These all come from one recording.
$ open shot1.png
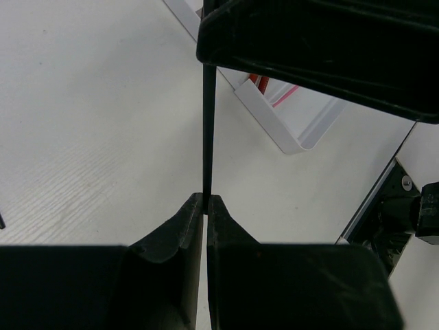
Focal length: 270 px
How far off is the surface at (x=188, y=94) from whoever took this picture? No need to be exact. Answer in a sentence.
The depth is 362 mm.
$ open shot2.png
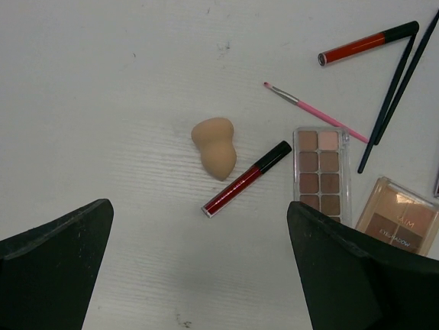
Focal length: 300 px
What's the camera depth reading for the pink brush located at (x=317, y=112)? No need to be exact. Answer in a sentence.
That's 300 mm.
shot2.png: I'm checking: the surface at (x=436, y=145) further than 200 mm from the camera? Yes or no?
yes
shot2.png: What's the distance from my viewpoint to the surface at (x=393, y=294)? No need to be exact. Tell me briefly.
Maybe 64 mm.
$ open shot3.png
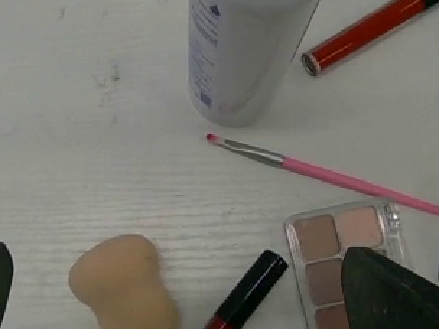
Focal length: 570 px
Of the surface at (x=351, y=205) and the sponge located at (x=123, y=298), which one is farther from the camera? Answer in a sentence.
It would be the surface at (x=351, y=205).
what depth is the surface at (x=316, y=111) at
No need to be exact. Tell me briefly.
Maybe 281 mm.
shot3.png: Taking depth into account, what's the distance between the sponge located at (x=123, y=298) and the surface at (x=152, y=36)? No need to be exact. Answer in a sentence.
The distance is about 132 mm.
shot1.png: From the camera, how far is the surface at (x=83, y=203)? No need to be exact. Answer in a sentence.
The surface at (x=83, y=203) sits about 298 mm away.
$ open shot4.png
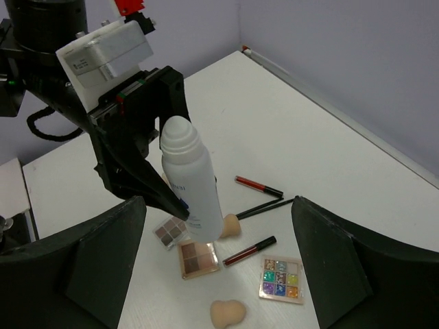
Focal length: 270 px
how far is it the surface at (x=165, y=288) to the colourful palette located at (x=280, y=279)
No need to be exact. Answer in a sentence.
It comes to 198 mm.
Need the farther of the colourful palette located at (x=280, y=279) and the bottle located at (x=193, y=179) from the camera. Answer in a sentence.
It's the colourful palette.
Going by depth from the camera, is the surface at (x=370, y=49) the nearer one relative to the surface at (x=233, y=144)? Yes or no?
yes
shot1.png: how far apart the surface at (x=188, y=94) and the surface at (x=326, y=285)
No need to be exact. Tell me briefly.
355 mm
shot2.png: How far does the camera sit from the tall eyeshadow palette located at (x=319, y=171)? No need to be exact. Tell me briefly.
292 mm, roughly.
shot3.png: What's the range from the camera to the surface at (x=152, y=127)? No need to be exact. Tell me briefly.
Maybe 275 mm.
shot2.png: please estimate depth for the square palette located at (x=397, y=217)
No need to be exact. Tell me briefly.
Somewhere near 288 mm.
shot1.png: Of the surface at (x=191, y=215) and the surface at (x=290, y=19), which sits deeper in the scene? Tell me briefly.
The surface at (x=191, y=215), by depth.
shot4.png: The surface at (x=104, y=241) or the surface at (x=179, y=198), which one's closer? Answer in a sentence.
Pretty sure it's the surface at (x=104, y=241).
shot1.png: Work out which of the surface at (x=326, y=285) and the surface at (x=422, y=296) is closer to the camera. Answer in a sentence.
The closer one is the surface at (x=326, y=285).
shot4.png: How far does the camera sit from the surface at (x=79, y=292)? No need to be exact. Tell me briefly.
Estimated at 82 mm.
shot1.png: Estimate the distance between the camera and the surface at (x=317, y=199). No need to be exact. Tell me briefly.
425 mm or so.
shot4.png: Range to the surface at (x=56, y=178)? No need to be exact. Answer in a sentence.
That's 654 mm.
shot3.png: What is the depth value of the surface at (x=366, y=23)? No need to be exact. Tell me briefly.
282 mm from the camera.
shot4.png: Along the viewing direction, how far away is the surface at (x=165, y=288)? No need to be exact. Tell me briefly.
About 470 mm.
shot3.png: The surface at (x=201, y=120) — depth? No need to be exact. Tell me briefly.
About 277 mm.
